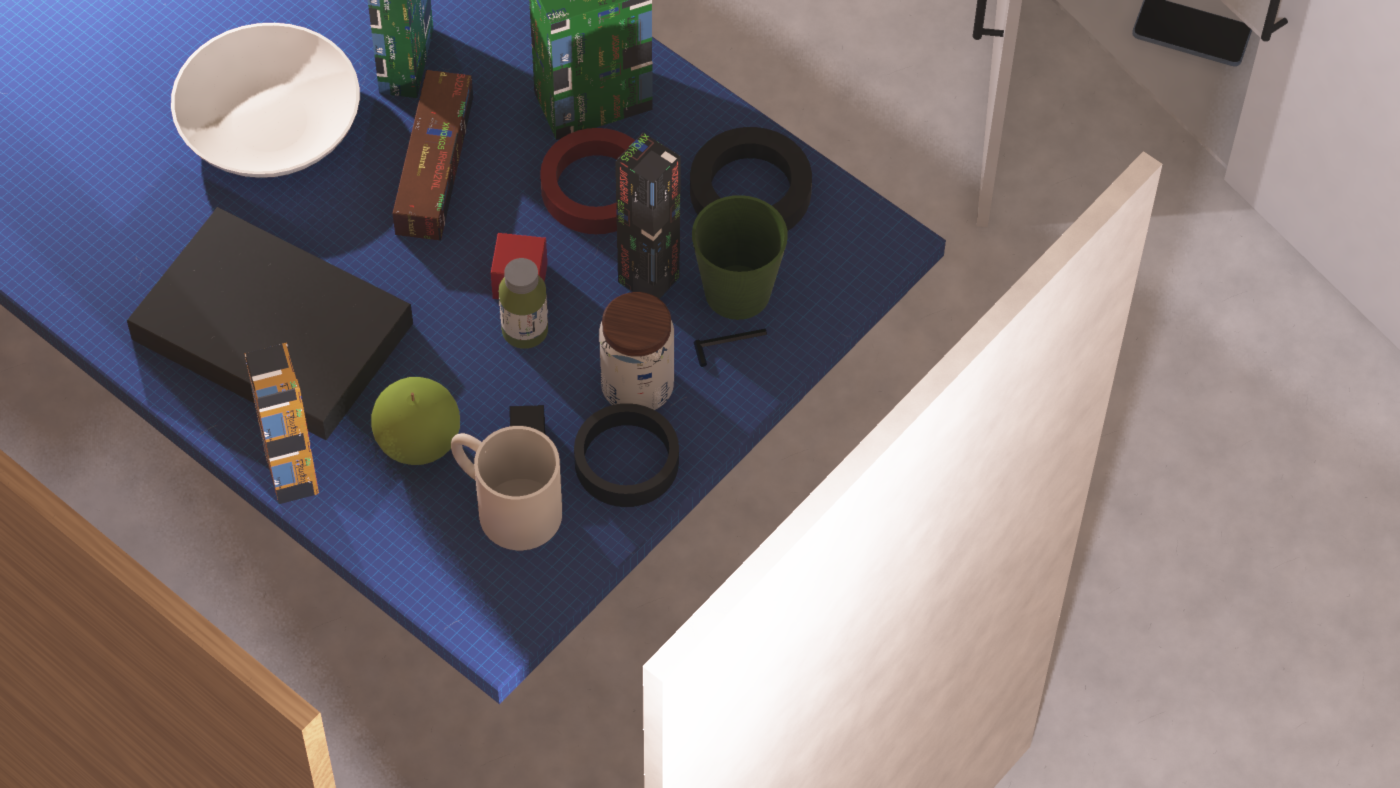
Query: Range to the box at pixel (x=433, y=155) in m? Reply in plain English.
Result: 3.02 metres, roughly.
Query: I'm checking: the surface at (x=223, y=235) further than 6 metres from the camera?
Result: No.
Query: Compared with the surface at (x=948, y=145), is the surface at (x=542, y=247) closer to the camera?
Result: Yes.
Query: Determine whether the bottle at pixel (x=523, y=304) is positioned at a distance of less than 2 metres from the camera.
Result: No.
Query: Please report the distance between the lens and the surface at (x=388, y=401). Give it in m. Reply in plain English.
Result: That's 2.84 metres.
